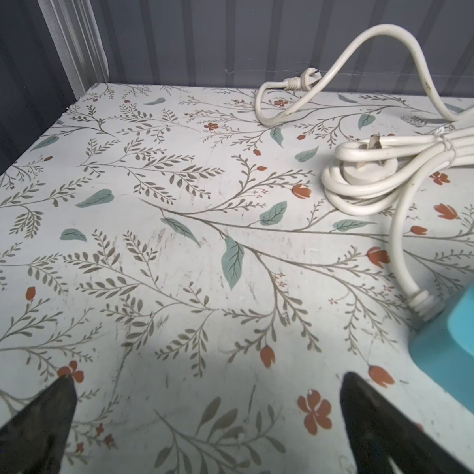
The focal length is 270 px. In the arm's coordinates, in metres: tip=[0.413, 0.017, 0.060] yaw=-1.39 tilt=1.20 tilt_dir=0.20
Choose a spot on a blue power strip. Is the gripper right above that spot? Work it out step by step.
Blue power strip: at (469, 356)
Where the gripper would land: (211, 419)
Offset right in the image ≈ 0.114 m
Offset up in the image ≈ 0.015 m
Image right, in the arm's axes = (cos(yaw), sin(yaw)) = (cos(-1.39), sin(-1.39)) = (0.180, -0.984)
Image up, in the arm's axes = (-sin(yaw), cos(yaw)) = (0.984, 0.180)
Move = offset right × image right + offset up × image up = 0.114 × (0.180, -0.984) + 0.015 × (0.984, 0.180) = (0.035, -0.109) m
Goal = tip + move = (0.413, 0.017) + (0.035, -0.109) = (0.448, -0.092) m
Distance to move = √(0.035² + (-0.109)²) = 0.114 m
Lined up (within 0.02 m)? 0.114 ≥ 0.02, so no
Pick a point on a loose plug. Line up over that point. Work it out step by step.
Loose plug: at (427, 79)
Where the gripper would land: (211, 419)
Offset right in the image ≈ 0.196 m
Offset up in the image ≈ 0.223 m
Image right, in the arm's axes = (cos(yaw), sin(yaw)) = (cos(-1.39), sin(-1.39)) = (0.180, -0.984)
Image up, in the arm's axes = (-sin(yaw), cos(yaw)) = (0.984, 0.180)
Move = offset right × image right + offset up × image up = 0.196 × (0.180, -0.984) + 0.223 × (0.984, 0.180) = (0.255, -0.153) m
Goal = tip + move = (0.413, 0.017) + (0.255, -0.153) = (0.668, -0.136) m
Distance to move = √(0.255² + (-0.153)²) = 0.297 m
Already lined up (within 0.02 m)? 0.297 ≥ 0.02, so no
